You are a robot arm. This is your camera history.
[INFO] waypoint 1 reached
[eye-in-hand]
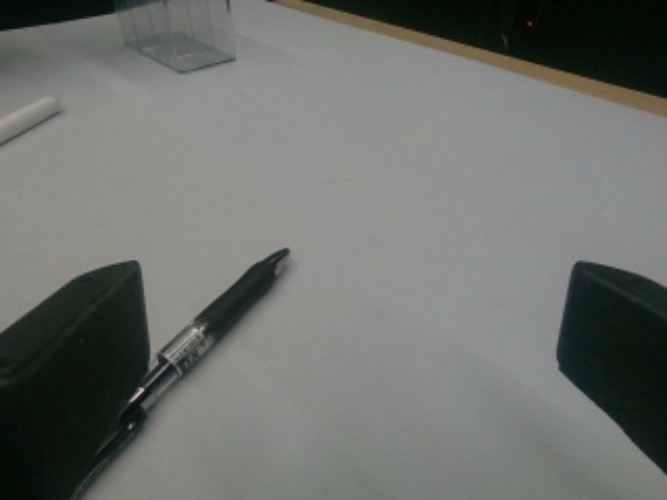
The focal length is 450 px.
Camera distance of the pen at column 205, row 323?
166 millimetres
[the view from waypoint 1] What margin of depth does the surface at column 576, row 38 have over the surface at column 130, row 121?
1397 millimetres
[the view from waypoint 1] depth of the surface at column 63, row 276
194 millimetres
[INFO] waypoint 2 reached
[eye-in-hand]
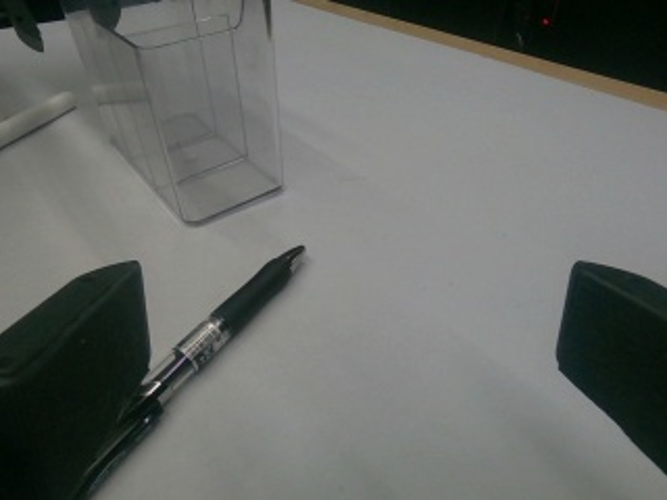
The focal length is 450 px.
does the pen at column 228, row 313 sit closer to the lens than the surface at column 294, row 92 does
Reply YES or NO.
YES
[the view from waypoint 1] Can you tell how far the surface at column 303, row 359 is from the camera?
166 millimetres
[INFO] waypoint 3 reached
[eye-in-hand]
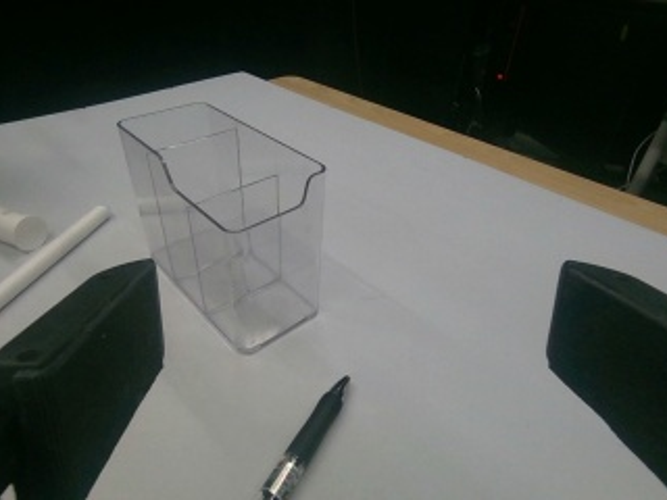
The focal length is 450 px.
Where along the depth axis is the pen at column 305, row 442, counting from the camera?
209 millimetres
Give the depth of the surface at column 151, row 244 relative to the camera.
304 millimetres
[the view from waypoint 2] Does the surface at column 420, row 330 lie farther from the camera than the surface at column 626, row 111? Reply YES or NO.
NO
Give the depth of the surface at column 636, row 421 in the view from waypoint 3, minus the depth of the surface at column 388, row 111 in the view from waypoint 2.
-259 millimetres
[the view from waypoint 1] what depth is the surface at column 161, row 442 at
138 millimetres
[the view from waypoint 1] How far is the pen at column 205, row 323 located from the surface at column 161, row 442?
43 millimetres
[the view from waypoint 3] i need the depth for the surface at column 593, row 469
219 millimetres
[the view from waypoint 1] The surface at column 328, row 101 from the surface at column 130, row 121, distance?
147 millimetres
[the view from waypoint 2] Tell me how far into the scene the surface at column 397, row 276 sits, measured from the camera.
201 millimetres
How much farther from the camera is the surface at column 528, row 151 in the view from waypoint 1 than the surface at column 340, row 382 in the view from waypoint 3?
57 millimetres
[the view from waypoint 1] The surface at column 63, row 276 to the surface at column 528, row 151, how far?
275 millimetres
